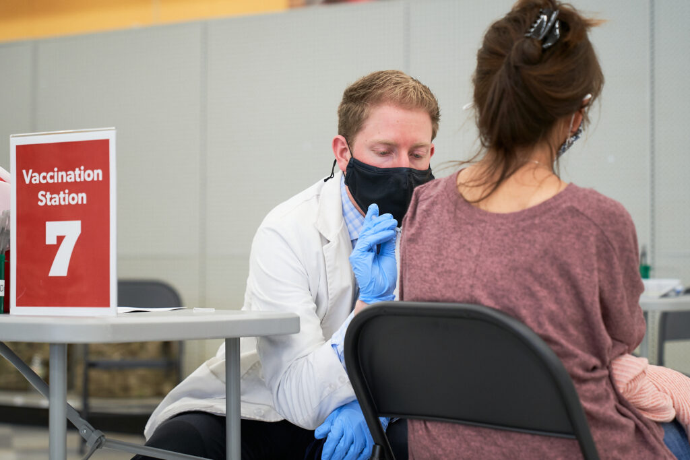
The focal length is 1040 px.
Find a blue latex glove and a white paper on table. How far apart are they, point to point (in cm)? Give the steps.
Blue latex glove: pixel (372, 262), depth: about 170.8 cm
White paper on table: pixel (146, 310), depth: about 158.4 cm
Gap in the image plane: about 35.5 cm
Depth gap = 170.8 - 158.4 = 12.4 cm
Distance = sqrt(gap in the image plane^2 + depth gap^2) = sqrt(35.5^2 + 12.4^2) = 37.6 cm
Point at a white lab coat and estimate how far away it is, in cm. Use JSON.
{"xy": [295, 287], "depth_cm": 175.2}
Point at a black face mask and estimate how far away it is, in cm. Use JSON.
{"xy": [383, 186], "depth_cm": 178.8}
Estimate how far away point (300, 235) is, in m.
1.802
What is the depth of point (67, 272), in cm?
140.2
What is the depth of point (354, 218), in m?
1.862
